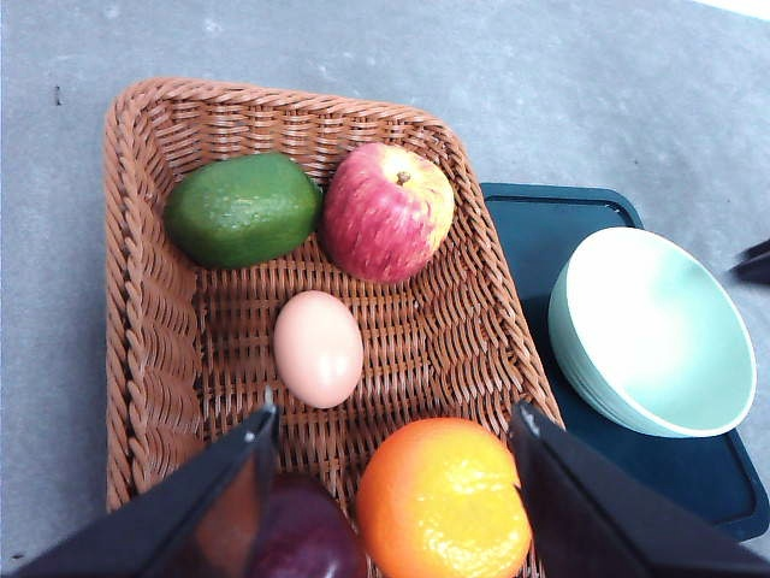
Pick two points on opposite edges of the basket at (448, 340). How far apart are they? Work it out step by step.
Actual size ≈ 19.7 cm
Opposite edges: (107, 296), (515, 292)
Apparent size = √((515 - 107)² + (296 - 292)²) = 408 px
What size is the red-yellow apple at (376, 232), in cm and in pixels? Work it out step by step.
Actual size ≈ 7.6 cm
Opposite edges: (355, 276), (416, 154)
Apparent size = √((416 - 355)² + (276 - 154)²) = 136 px
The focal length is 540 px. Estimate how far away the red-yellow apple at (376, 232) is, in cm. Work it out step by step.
Depth = focal length × actual size / apparent size = 540 × 7.6 / 136 = 30.2 cm
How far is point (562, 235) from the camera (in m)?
0.429
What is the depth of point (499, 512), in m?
0.226
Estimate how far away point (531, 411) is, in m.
0.120
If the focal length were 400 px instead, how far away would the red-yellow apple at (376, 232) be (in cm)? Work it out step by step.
Depth = focal length × actual size / apparent size = 400 × 7.6 / 136 = 22.4 cm
